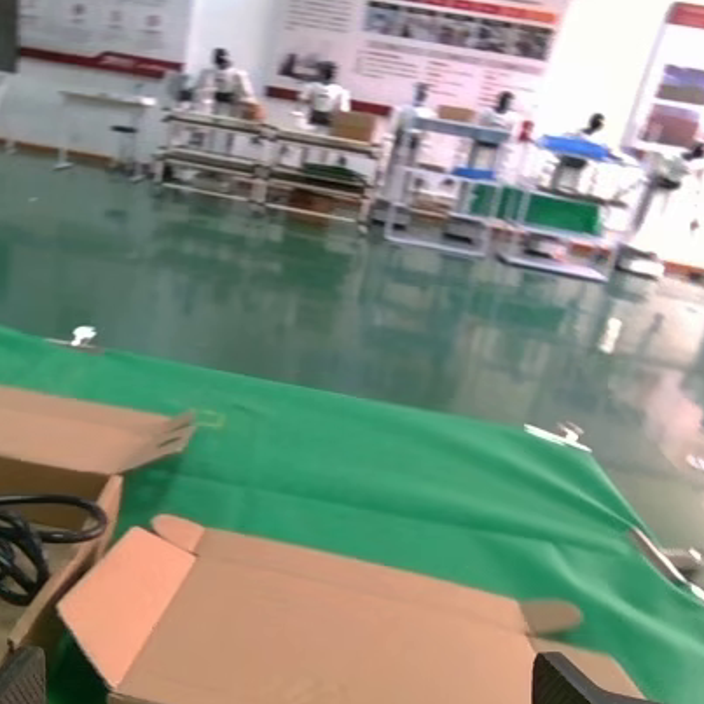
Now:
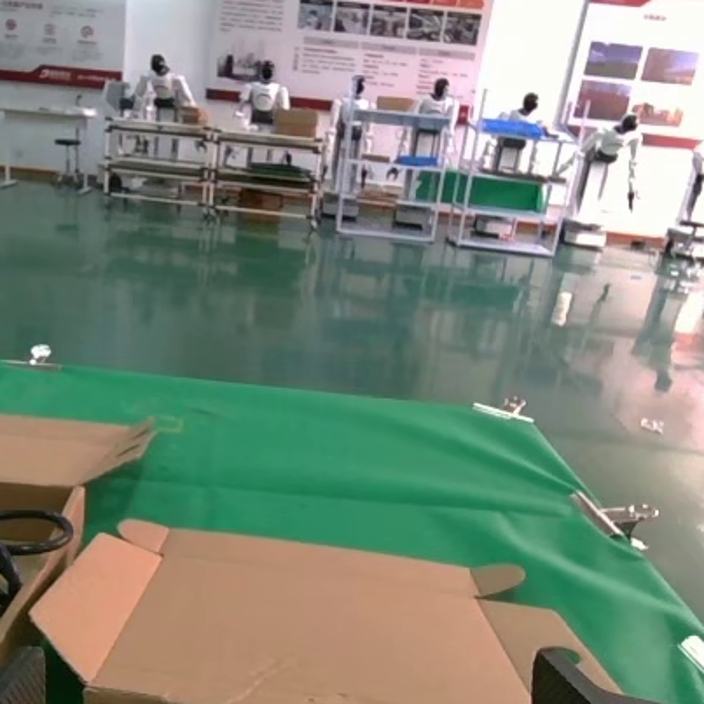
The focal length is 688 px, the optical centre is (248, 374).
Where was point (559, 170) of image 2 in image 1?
[620, 193]
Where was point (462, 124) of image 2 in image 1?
[522, 140]
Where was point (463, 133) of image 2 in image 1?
[523, 149]
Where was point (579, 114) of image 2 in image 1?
[646, 138]
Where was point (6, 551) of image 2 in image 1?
[36, 536]
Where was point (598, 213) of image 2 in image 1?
[657, 241]
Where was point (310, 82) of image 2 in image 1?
[371, 87]
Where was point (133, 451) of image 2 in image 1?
[174, 444]
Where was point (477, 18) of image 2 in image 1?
[548, 32]
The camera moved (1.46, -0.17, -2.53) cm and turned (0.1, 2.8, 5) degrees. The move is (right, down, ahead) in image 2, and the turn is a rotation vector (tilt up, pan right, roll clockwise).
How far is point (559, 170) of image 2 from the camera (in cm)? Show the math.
In image 1: (620, 193)
Lens distortion: small
Corrected for the turn = (620, 193) rotated by (-0.1, -2.8, -5) degrees = (561, 169)
Parallax in x = 561 - 559 = 2 px, too small to triangulate
Depth by eye: about 547.9 cm
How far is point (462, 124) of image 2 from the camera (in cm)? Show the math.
In image 1: (522, 140)
Lens distortion: small
Corrected for the turn = (522, 140) rotated by (-0.1, -2.8, -5) degrees = (463, 124)
Parallax in x = 463 - 462 = 1 px, too small to triangulate
Depth by eye: about 553.2 cm
